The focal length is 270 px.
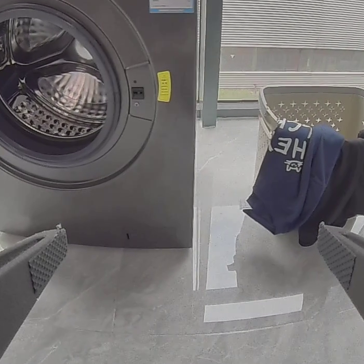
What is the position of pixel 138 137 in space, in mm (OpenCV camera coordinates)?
(-83, -82, 503)

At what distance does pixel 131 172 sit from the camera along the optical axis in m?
0.560

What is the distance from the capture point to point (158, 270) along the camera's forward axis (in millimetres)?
732

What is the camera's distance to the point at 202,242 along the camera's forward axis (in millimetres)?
792

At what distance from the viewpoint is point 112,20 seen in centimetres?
35.3

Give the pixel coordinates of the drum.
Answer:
(45,88)

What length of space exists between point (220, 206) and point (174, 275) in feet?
0.903

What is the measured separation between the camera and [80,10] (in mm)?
343

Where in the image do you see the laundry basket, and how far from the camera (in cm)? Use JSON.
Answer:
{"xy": [311, 92], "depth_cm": 74.2}

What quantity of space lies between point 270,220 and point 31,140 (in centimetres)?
58.8

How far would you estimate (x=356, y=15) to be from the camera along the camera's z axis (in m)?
0.985

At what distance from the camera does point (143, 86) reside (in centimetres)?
43.2

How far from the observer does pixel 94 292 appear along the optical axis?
68.0 cm

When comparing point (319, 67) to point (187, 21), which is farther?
point (319, 67)

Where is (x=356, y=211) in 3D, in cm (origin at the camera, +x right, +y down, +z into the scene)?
(44.6, 10.0, 64.8)

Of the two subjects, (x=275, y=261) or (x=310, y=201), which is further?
(x=275, y=261)

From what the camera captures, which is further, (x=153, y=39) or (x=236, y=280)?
(x=236, y=280)

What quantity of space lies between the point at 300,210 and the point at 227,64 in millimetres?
827

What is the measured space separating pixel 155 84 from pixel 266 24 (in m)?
0.911
